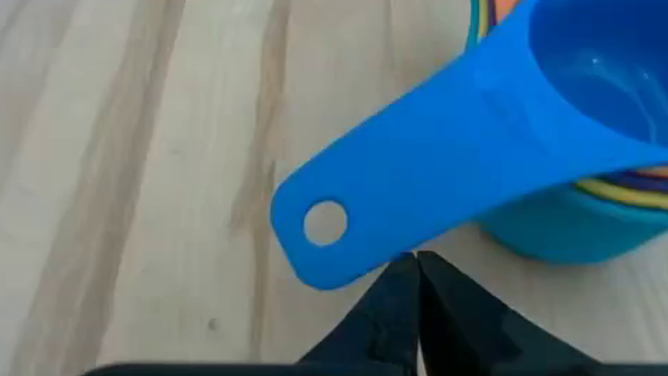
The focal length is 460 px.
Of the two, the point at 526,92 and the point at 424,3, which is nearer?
the point at 526,92

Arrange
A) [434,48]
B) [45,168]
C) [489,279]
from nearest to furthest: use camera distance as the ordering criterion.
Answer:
1. [489,279]
2. [45,168]
3. [434,48]

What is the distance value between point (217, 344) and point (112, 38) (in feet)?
0.461

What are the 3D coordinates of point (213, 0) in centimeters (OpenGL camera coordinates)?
(-5.5, 8.6, -21.3)

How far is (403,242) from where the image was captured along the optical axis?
0.096m

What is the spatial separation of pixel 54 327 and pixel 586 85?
179mm

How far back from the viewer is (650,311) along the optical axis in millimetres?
141

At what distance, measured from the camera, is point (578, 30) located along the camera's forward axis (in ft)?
0.429

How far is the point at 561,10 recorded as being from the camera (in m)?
0.126

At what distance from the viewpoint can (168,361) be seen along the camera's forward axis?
0.455ft

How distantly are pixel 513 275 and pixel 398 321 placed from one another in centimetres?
9.5

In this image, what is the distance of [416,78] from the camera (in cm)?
19.0

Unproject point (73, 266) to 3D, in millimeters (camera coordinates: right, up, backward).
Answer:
(-84, -26, -153)

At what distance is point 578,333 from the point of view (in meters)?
0.139

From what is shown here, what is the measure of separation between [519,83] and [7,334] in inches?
6.37

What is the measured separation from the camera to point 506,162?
95mm

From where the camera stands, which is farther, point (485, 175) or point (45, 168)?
point (45, 168)
